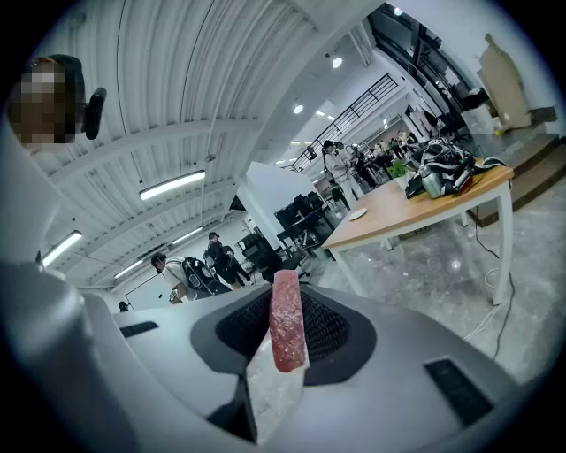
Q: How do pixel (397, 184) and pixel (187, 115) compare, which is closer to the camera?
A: pixel (397, 184)
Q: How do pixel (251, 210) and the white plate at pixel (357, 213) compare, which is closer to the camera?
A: white plate at pixel (357, 213)
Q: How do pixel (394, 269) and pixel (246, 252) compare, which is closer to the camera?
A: pixel (394, 269)
